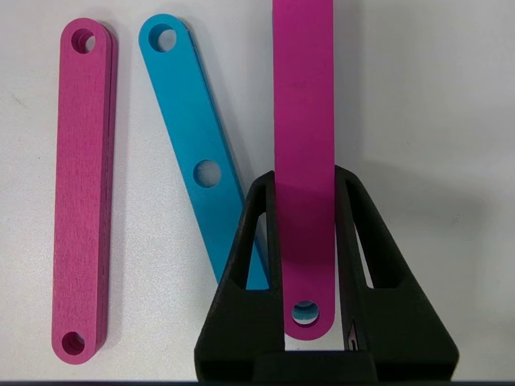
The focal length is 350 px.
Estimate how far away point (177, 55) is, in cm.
12.4
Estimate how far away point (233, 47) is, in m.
0.129
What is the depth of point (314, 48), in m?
0.109
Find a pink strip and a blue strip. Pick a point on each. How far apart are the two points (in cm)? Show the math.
Pink strip: pixel (304, 133), depth ≈ 11.3 cm
Blue strip: pixel (193, 143), depth ≈ 12.5 cm
Gap across the image ≈ 3.9 cm
Depth gap = 12.5 - 11.3 = 1.2 cm
Distance = sqrt(gap across the image^2 + depth gap^2) = sqrt(3.9^2 + 1.2^2) = 4.1 cm
